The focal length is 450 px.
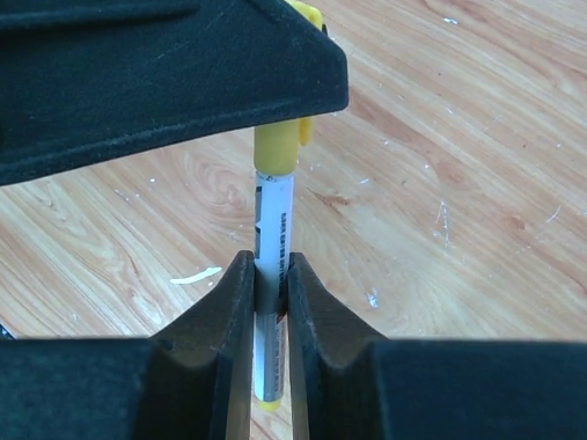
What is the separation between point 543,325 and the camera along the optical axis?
0.265 m

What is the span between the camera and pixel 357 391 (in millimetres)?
46

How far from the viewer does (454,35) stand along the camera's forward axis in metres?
0.302

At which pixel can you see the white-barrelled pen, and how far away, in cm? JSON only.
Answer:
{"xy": [276, 222], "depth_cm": 12.2}

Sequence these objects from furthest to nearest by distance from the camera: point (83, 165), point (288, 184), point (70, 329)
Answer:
point (70, 329) > point (288, 184) > point (83, 165)

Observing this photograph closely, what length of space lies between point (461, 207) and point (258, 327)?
0.616 ft

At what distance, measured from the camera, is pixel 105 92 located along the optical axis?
0.078m

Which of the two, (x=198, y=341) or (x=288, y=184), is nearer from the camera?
(x=198, y=341)

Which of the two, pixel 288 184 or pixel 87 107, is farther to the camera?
pixel 288 184

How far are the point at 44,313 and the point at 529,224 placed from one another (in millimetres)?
314

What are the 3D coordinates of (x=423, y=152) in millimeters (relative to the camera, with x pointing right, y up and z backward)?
(83, 44, -290)

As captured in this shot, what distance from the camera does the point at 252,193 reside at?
11.62 inches

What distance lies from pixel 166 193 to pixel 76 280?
0.083 m

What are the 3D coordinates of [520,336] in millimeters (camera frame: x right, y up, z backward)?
(130, -67, -265)

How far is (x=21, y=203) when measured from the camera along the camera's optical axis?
310 millimetres

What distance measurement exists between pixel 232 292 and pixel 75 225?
0.238 metres

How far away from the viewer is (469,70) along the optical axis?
29.7cm

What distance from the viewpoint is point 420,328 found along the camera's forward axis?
271 mm
